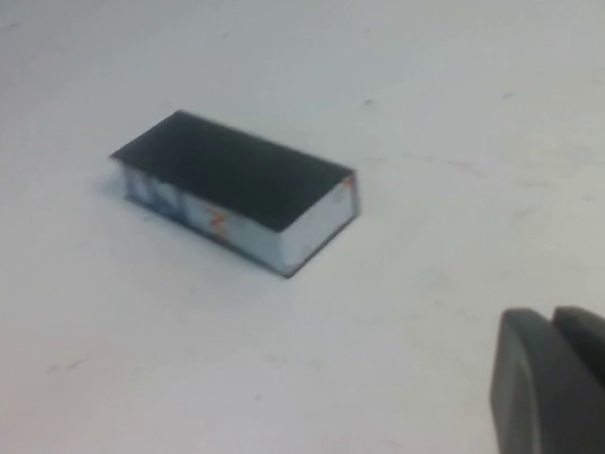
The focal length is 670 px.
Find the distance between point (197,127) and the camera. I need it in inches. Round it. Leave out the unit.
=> 20
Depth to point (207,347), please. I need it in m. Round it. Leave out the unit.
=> 0.38
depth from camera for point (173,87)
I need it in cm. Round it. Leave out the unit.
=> 62
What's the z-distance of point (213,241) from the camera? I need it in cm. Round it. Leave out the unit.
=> 45
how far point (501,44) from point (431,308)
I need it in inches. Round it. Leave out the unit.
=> 12
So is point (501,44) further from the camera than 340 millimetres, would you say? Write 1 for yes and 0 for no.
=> 1
